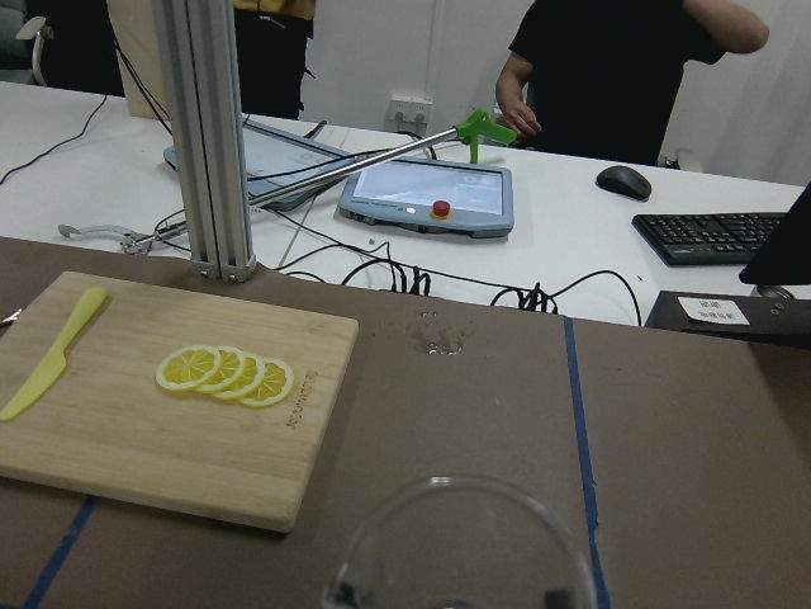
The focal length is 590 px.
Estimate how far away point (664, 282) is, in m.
0.93
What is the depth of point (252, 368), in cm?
53.9
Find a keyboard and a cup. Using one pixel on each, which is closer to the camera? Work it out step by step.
Keyboard: pixel (697, 240), depth ≈ 100.4 cm
Cup: pixel (458, 542), depth ≈ 45.1 cm
Depths: 45.1 < 100.4
Closer to the camera: cup
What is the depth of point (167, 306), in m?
0.61
